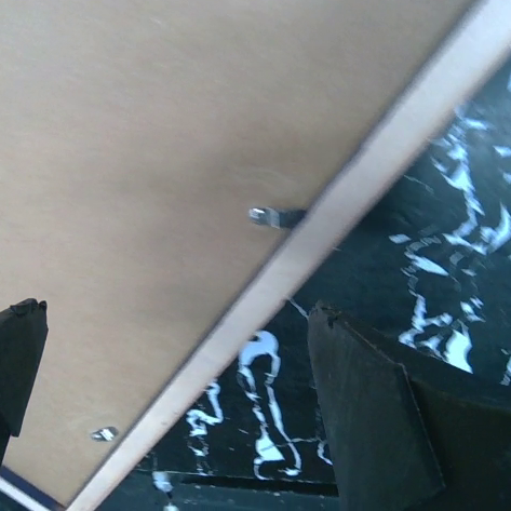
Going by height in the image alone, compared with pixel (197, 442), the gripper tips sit higher.
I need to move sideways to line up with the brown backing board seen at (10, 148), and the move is 7.8 cm to the left.
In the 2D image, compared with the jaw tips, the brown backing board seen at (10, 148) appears higher.
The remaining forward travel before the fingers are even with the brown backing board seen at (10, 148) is 9.7 cm.
